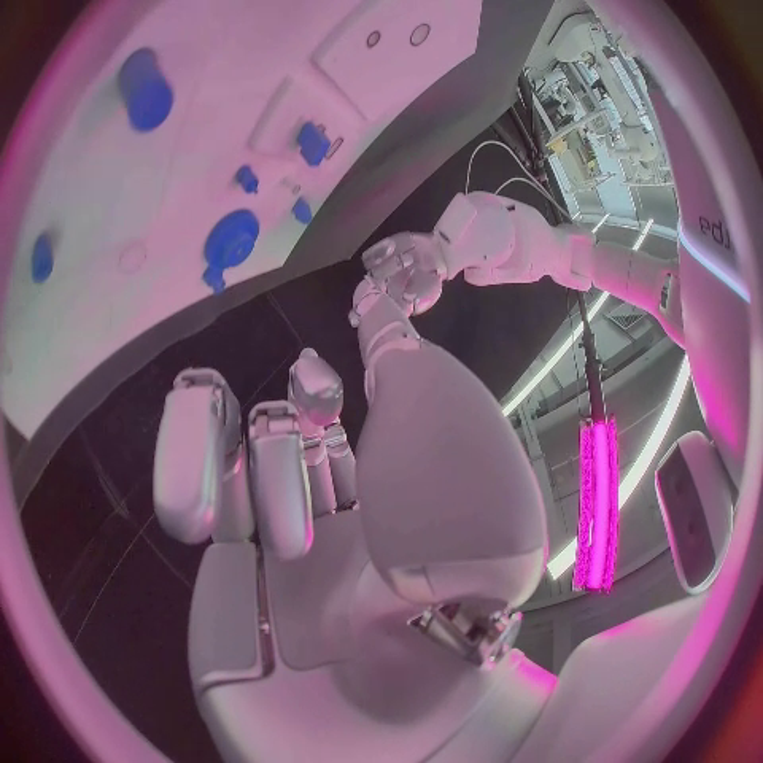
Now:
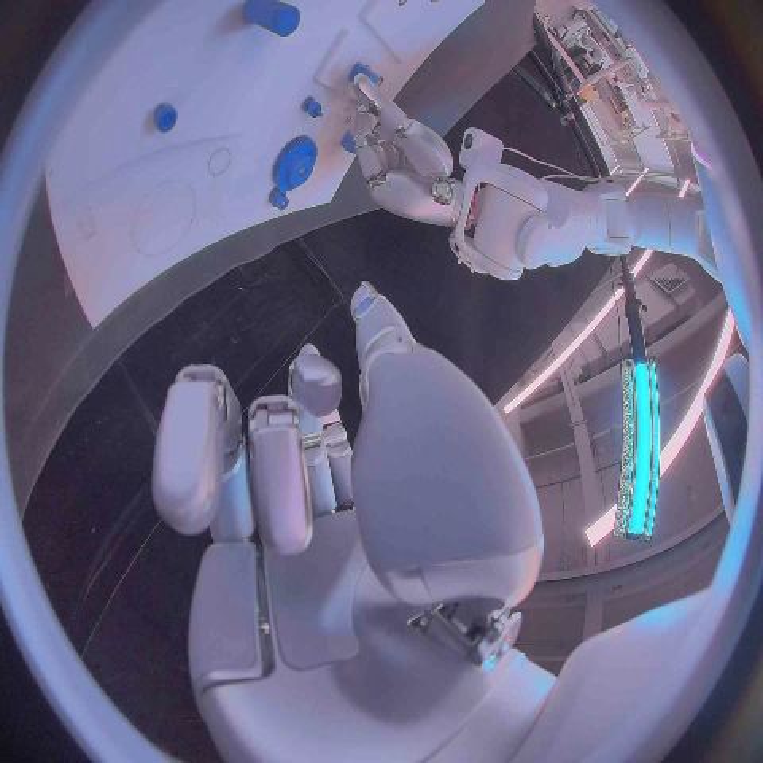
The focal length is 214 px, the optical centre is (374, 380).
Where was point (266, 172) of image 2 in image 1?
[195, 254]
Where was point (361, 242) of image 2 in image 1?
[322, 288]
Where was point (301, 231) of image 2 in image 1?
[248, 296]
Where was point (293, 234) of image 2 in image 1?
[239, 301]
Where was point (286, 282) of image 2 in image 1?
[242, 328]
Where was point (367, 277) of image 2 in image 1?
[327, 324]
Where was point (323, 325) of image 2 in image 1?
[279, 375]
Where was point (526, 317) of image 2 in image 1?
[486, 365]
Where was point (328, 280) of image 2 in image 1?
[286, 327]
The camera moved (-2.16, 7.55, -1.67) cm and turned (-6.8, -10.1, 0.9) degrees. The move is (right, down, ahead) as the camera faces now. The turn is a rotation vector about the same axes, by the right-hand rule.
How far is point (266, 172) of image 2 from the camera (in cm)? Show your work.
In image 1: (195, 254)
Lens distortion: too large to triangulate
Depth ≈ 17.9 cm
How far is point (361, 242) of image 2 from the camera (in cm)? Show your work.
In image 1: (322, 288)
Lens distortion: too large to triangulate
Depth ≈ 94.2 cm
